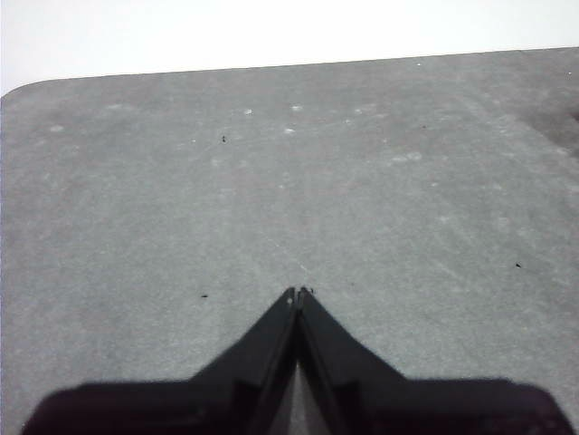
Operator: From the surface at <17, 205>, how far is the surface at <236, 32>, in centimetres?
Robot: About 40.1 centimetres.
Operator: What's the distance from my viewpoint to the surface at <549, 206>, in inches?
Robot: About 13.5 inches.
